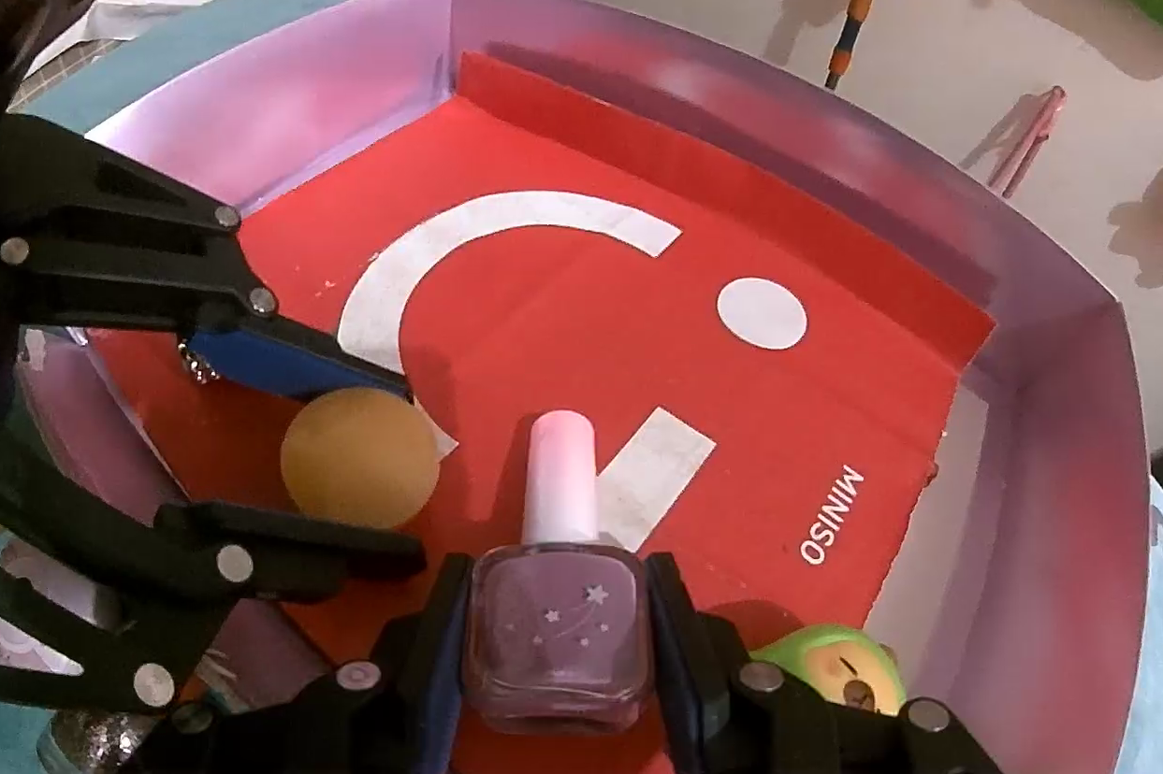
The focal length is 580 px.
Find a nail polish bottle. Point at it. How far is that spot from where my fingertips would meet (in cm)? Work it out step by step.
Where the fingertips would meet: at (560, 582), depth ≈ 12.9 cm
Nail polish bottle: at (557, 622), depth ≈ 10.2 cm
Ahead = object depth - fingertip depth = 10.2 - 12.9 = -2.7 cm
Right of the fingertips ≈ -0.1 cm
Down from the fingertips ≈ 0.0 cm
Straight-line distance = sqrt(ahead^2 + right^2 + down^2) = sqrt((-2.7)^2 + (-0.1)^2 + 0.0^2) = 2.7 cm
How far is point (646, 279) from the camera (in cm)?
19.1
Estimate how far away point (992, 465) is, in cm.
16.4
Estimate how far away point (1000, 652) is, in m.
0.113
